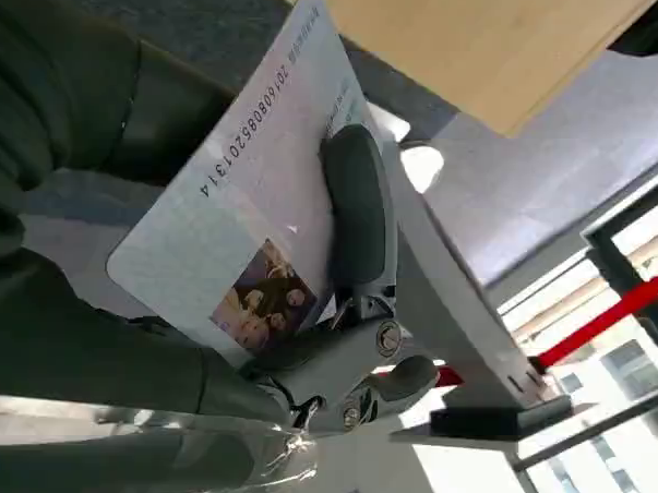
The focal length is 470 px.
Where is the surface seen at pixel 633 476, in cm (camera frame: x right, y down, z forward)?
(181.4, 137.1, 269.4)

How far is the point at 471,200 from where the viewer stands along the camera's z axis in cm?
220.6

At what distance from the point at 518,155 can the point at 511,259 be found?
45.92 inches

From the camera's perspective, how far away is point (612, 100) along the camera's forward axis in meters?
1.952

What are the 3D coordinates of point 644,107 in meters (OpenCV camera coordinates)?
(1.465, -0.647, 2.102)

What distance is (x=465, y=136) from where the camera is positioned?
5.825 feet

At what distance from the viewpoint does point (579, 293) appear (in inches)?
127.44

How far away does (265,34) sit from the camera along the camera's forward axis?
113.4 cm

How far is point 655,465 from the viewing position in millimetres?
2618

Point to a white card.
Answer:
(251, 205)

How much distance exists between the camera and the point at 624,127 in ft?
7.168

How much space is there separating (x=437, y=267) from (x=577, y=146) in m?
1.380

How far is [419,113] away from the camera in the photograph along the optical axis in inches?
60.80

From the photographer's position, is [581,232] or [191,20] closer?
[191,20]

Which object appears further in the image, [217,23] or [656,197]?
[656,197]

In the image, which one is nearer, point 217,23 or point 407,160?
point 217,23

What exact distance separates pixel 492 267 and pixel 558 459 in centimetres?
134.7

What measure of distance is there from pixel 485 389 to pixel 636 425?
2367 millimetres
